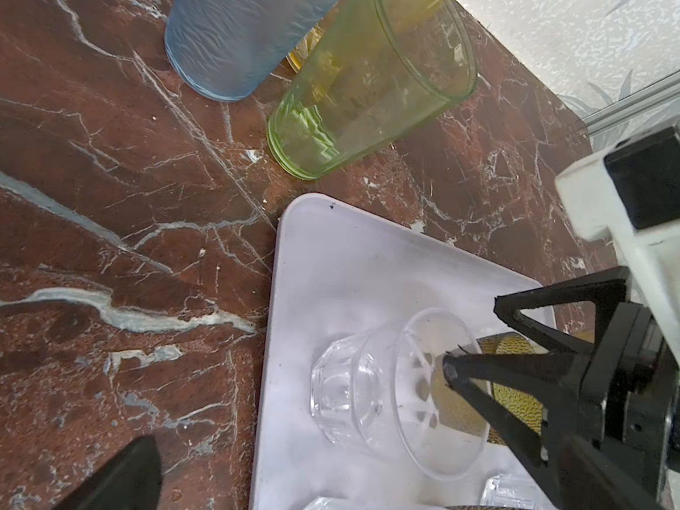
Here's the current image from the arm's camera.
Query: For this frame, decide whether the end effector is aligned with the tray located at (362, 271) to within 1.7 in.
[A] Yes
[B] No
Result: B
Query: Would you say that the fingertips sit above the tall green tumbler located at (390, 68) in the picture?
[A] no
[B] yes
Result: A
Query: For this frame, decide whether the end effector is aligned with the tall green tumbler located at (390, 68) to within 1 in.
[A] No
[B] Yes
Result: A
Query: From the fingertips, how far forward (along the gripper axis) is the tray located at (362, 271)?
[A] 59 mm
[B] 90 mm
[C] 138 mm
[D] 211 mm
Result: D
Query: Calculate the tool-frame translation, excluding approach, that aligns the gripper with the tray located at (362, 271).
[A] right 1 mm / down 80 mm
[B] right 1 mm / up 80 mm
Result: A
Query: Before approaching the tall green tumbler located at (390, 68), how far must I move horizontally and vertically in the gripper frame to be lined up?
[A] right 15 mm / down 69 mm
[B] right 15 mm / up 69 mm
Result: B
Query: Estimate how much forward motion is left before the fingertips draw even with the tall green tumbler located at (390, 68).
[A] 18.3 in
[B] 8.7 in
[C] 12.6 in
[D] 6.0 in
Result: D
